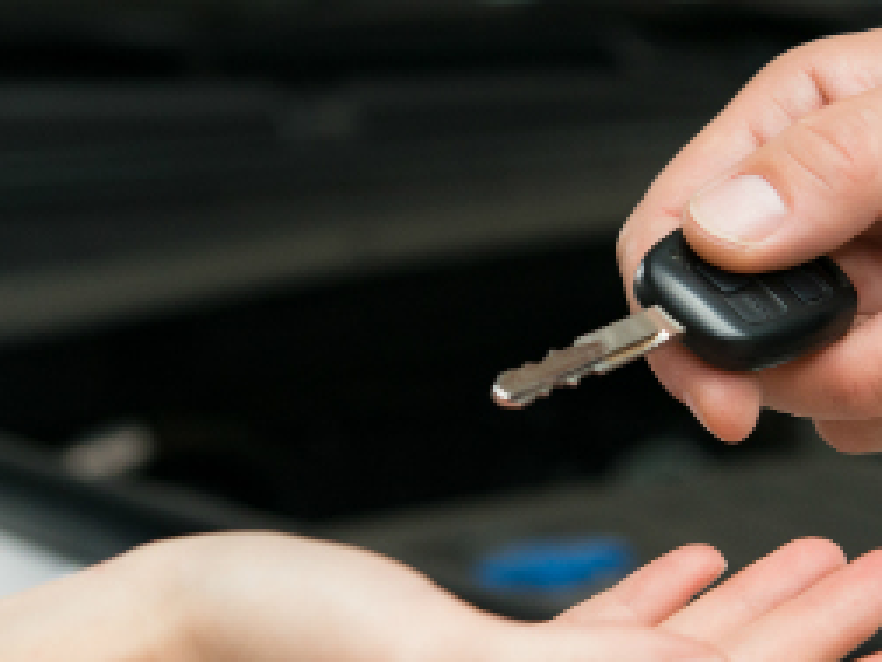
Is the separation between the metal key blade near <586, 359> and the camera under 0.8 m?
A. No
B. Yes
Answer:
B
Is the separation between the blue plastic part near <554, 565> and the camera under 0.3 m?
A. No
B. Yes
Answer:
A
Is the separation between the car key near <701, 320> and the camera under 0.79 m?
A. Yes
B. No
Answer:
A
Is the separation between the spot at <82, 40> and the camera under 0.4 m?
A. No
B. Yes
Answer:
A
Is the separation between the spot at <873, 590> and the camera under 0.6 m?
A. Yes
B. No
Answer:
A
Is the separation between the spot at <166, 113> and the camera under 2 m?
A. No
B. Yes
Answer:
B
